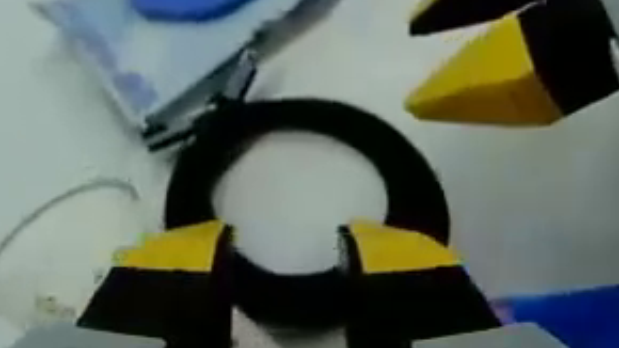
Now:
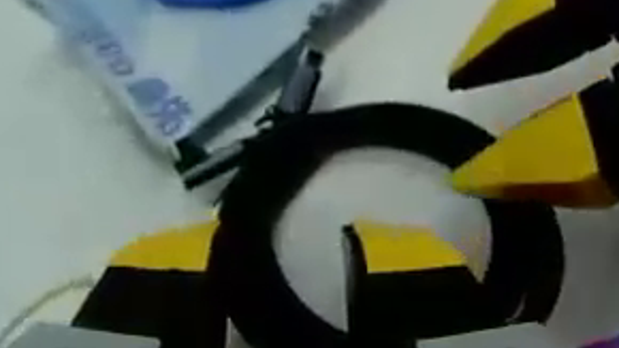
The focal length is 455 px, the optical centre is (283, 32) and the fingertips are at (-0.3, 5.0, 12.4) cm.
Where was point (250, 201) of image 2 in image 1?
[197, 163]
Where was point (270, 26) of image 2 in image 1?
[224, 37]
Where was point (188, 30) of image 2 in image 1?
[162, 38]
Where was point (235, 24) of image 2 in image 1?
[198, 34]
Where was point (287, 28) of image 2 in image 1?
[236, 39]
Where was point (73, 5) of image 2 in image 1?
[72, 13]
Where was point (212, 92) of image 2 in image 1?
[176, 84]
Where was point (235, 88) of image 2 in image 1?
[193, 81]
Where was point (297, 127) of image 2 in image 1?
[236, 109]
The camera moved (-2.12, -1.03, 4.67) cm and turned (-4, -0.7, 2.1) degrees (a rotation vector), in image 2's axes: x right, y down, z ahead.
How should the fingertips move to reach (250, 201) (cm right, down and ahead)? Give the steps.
Match in image 1: (197, 163)
Lens distortion: small
Corrected for the turn = (197, 163) rotated by (4, 0.7, -2.1) degrees = (208, 132)
Parallax in y = 132 - 201 = -69 px
Pixels from centre = 132 - 32 = 100 px
Depth = (focal length * move down - pixels from centre * move ahead) / parallax = (455 * (-1.03) - 100 * 4.67) / (-69) = (-468.65 - 467) / (-69) = -935.65 / (-69) = 13.6 cm
Right of the camera: about -1.0 cm
Down from the camera: about 5.3 cm
Offset = (right, down, depth) - fingertips = (-1.0, 5.3, 13.6) - (-0.3, 5.0, 12.4) = (-0.7, 0.3, 1.2) cm
If I closed now, would that point be between the fingertips? maybe
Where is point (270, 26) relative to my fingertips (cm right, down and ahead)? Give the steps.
Match in image 1: (224, 37)
Lens distortion: small
Corrected for the turn = (224, 37) rotated by (4, 0.7, -2.1) degrees = (229, 7)
Parallax in x = 229 - 270 = -41 px
Pixels from centre = 229 - 283 = -54 px
Depth = (focal length * move right - pixels from centre * move ahead) / parallax = (455 * (-2.12) - (-54) * 4.67) / (-41) = (-964.6 - (-252.18)) / (-41) = -712.42 / (-41) = 17.4 cm
Right of the camera = (x - centre x) * depth / focal length = (270 - 283) * 17.4 / 455 = -0.5 cm
Down from the camera = (y - centre y) * depth / focal length = (26 - 32) * 17.4 / 455 = -0.2 cm
Offset = (right, down, depth) - fingertips = (-0.5, -0.2, 17.4) - (-0.3, 5.0, 12.4) = (-0.2, -5.2, 5.0) cm
If I closed now, would that point be between the fingertips? no
